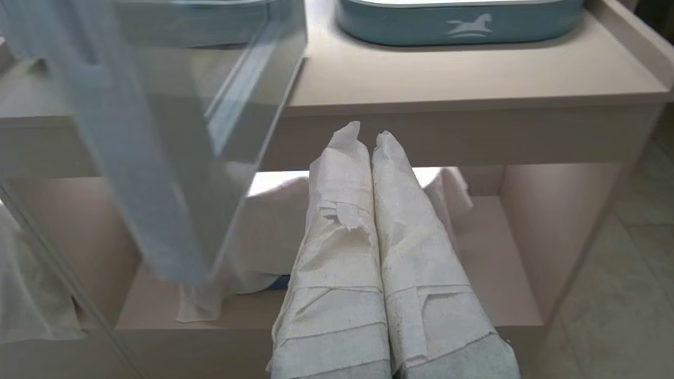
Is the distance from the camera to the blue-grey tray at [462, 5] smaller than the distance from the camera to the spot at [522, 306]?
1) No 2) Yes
2)
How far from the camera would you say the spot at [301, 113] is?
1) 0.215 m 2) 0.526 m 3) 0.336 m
2)
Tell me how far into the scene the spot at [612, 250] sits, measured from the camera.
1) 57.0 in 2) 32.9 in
1)
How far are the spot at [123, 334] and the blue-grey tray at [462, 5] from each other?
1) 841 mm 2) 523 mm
1)
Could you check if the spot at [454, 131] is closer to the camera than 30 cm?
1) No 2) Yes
1)
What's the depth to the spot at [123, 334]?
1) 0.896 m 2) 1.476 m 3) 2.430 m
1)
